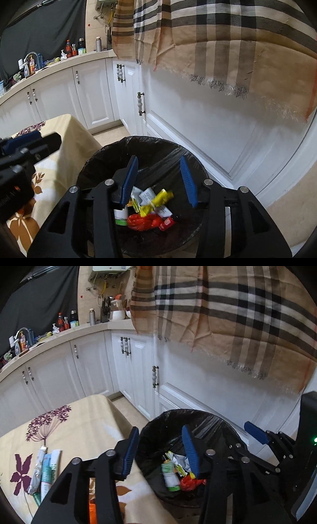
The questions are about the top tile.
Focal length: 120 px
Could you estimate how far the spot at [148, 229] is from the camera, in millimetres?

About 217 millimetres.

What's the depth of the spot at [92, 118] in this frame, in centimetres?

About 106.5 centimetres.

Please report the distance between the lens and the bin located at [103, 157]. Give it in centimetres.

About 28.0 centimetres.

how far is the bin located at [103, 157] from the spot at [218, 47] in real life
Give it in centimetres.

About 33.0 centimetres.

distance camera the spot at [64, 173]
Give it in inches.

About 6.2 inches.

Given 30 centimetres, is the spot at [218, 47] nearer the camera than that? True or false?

True.

